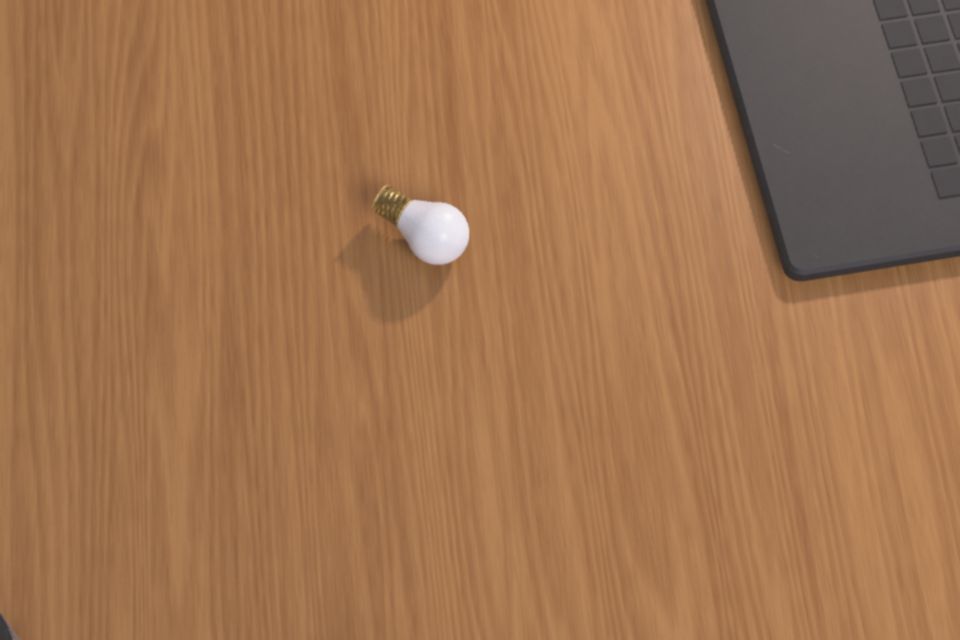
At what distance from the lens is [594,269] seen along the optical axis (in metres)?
0.969

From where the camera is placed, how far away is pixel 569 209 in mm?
984

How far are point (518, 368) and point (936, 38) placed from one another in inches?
11.96

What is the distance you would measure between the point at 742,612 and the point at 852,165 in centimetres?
25.3

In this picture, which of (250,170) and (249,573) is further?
(250,170)

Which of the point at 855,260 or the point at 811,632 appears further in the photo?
the point at 855,260

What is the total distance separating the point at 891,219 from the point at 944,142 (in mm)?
57

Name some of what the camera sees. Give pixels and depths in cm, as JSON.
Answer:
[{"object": "bulb", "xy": [425, 225], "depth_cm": 94.3}]

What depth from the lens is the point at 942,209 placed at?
0.977m

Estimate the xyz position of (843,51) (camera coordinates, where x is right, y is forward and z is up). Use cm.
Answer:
(20.0, 101.7, 14.7)

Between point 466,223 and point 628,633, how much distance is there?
0.737 feet

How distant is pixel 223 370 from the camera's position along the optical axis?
0.938m

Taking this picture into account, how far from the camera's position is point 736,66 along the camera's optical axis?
1.011 m

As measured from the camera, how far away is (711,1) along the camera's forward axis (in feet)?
3.379

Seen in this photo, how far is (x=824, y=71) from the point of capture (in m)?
1.011

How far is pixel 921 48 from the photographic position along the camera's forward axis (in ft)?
3.344

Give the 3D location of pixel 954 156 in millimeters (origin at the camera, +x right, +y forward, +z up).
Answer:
(254, 990, 87)
